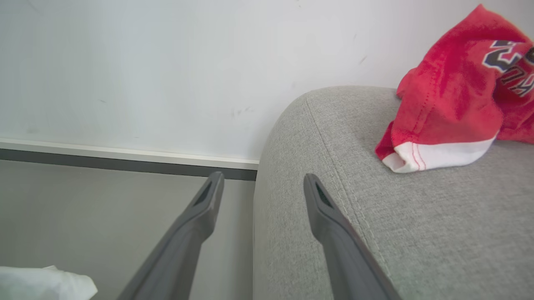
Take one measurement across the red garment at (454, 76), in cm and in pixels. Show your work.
Actual span ~ 8.8 cm
Edges: (454, 26), (454, 165)
Apparent span = 165 - 26 = 139 px
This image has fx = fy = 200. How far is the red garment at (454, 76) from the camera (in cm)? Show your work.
Depth = focal length * actual span / apparent span = 200 * 8.8 / 139 = 12.7 cm
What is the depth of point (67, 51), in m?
0.343
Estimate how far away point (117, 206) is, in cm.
43.5
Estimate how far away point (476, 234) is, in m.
0.098
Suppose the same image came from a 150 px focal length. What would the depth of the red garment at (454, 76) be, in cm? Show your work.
Depth = focal length * actual span / apparent span = 150 * 8.8 / 139 = 9.5 cm
